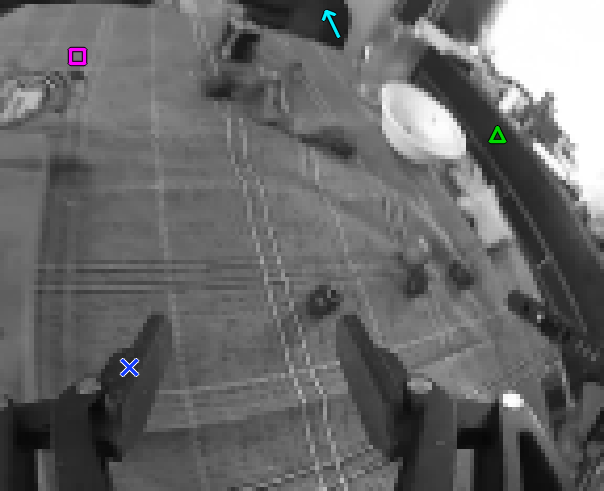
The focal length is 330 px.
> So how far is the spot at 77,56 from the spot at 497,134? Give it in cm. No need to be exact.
90 cm.
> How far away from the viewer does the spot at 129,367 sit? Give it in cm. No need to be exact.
8 cm.
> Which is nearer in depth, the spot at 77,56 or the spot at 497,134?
The spot at 77,56.
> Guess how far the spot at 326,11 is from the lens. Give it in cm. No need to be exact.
107 cm.
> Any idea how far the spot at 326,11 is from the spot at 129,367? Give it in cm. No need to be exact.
138 cm.
